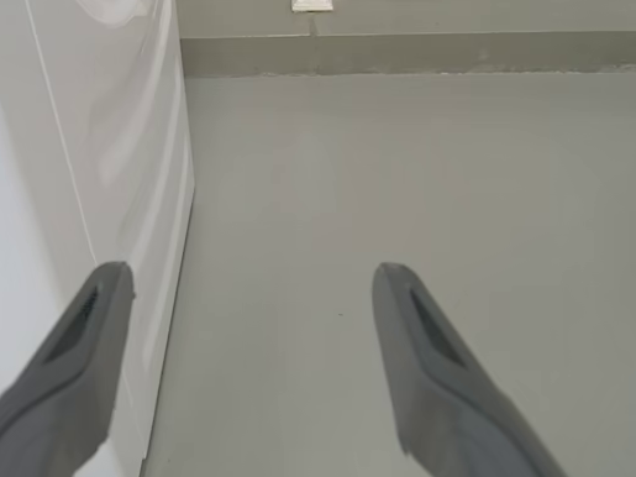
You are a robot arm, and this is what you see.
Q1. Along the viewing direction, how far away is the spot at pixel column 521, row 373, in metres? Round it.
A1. Maybe 0.56 metres.

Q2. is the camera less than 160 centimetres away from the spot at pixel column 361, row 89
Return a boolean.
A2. true

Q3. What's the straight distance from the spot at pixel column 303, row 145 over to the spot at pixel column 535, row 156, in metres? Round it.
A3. Best guess: 0.29 metres.

